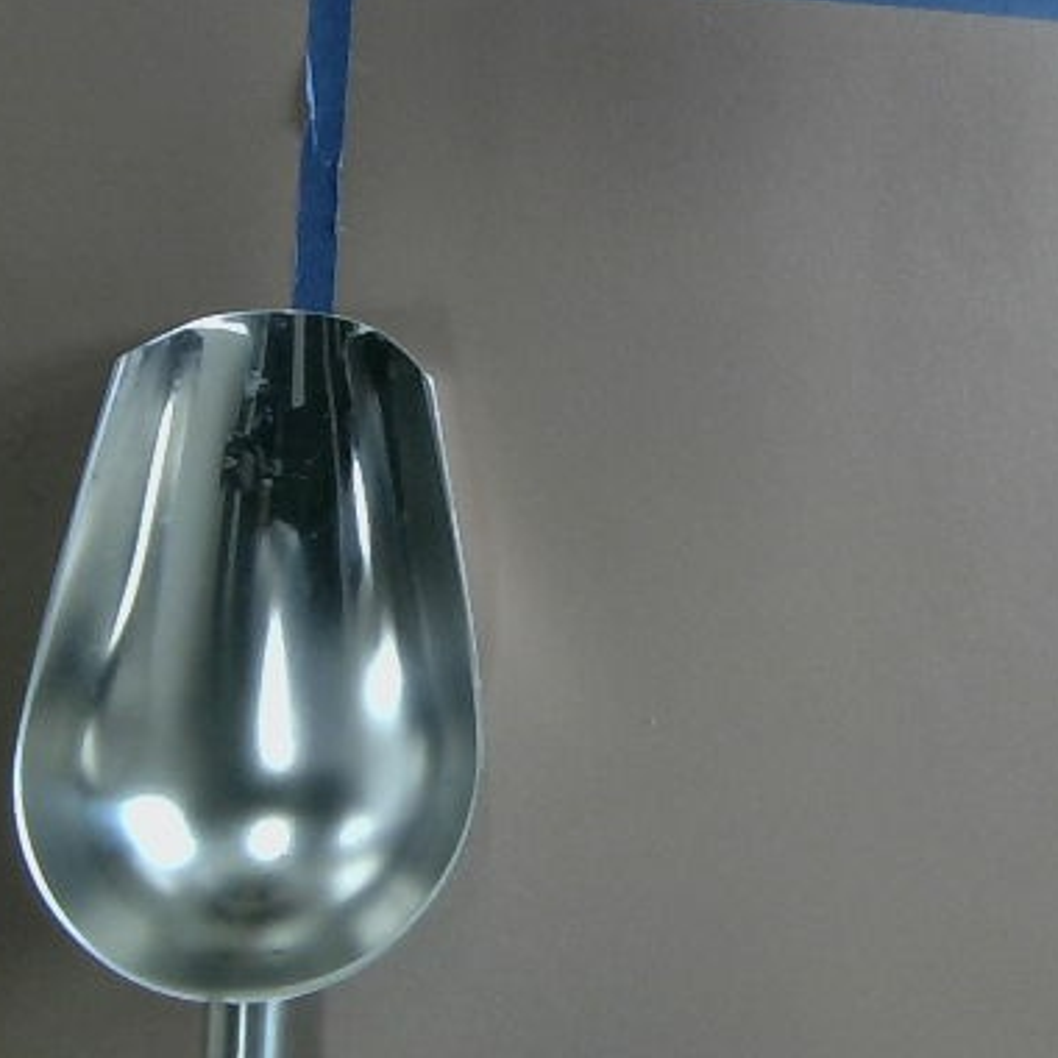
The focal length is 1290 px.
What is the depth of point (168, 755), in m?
0.282
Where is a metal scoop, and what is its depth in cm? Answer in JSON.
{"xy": [249, 739], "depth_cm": 28.5}
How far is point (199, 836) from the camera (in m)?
0.284
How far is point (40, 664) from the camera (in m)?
0.274
